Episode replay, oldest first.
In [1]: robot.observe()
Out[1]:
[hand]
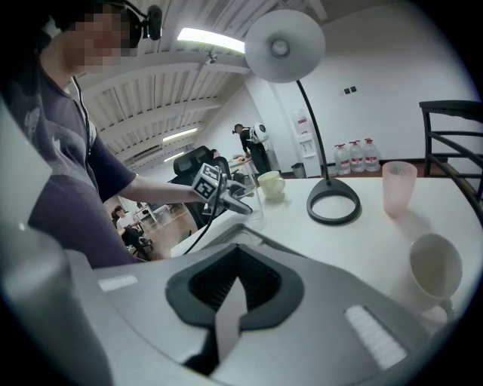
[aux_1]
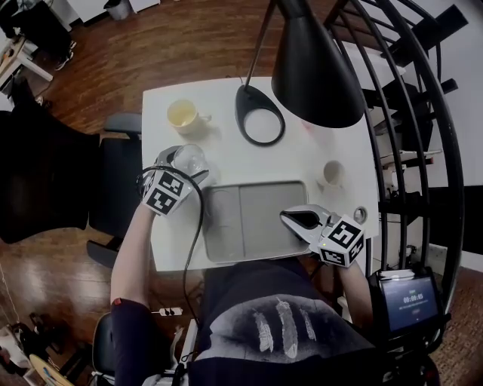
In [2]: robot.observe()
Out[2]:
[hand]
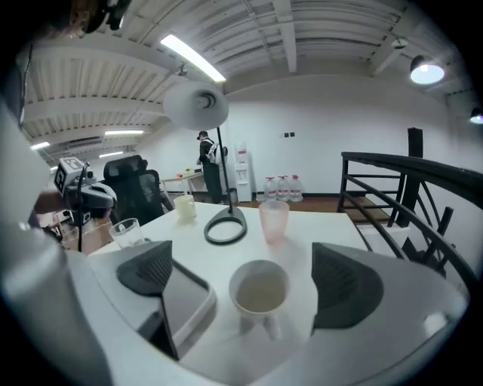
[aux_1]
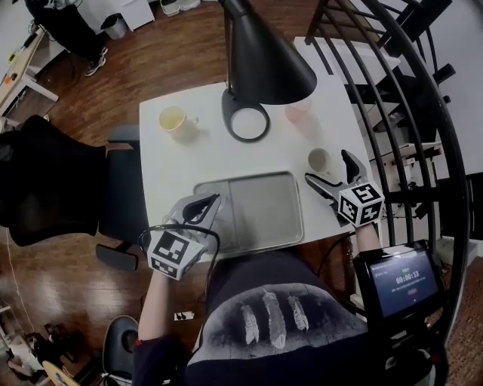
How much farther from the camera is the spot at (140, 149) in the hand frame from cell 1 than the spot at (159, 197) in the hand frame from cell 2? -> 2.23 m.
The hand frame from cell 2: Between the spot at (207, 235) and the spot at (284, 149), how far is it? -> 2.31 m.
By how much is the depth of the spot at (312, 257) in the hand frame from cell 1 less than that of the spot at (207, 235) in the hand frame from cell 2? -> 0.16 m.
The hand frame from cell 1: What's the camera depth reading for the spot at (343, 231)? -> 0.18 m.
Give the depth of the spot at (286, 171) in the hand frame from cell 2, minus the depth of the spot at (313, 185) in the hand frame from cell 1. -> 1.90 m.
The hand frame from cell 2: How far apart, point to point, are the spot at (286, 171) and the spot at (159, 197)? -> 2.24 m.
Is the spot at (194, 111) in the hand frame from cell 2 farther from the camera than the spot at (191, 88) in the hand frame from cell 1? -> No.
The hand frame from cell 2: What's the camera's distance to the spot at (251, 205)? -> 2.29 m.
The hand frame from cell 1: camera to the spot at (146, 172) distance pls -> 3.91 m.
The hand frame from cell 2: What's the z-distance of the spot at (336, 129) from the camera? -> 1.65 m.
